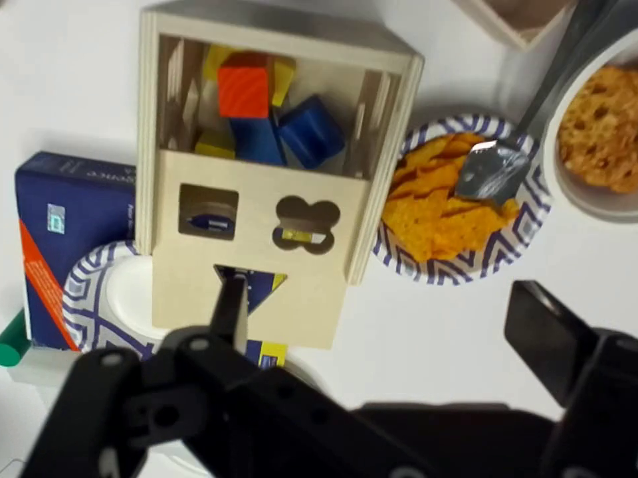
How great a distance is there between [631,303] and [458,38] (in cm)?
31.5

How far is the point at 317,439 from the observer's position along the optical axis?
0.258 ft

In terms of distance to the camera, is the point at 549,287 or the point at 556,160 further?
the point at 549,287

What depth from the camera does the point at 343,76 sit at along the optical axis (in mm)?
362

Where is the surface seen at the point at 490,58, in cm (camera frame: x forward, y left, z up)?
(37.3, -12.7, 13.5)

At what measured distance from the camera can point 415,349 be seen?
1.680ft

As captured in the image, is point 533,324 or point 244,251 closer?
point 533,324

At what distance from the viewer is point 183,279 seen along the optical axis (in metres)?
0.316

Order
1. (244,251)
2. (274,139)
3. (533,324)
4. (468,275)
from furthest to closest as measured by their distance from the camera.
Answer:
(468,275), (274,139), (244,251), (533,324)

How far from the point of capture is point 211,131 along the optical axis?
365 millimetres

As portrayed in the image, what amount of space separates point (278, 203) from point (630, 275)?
1.202 ft

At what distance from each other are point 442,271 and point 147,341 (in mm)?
277

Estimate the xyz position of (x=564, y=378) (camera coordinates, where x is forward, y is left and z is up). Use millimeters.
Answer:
(134, -64, -37)

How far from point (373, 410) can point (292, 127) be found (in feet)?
0.934

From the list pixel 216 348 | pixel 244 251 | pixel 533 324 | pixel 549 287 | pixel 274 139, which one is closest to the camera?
pixel 216 348

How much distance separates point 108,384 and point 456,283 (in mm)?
377

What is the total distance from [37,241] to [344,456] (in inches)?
16.02

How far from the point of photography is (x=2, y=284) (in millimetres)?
465

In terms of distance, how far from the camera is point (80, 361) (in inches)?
4.07

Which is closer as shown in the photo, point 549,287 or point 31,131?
point 31,131

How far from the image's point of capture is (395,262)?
1.397 ft

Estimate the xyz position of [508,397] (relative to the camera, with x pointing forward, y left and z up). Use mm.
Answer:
(546, -204, -172)

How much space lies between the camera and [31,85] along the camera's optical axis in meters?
0.375
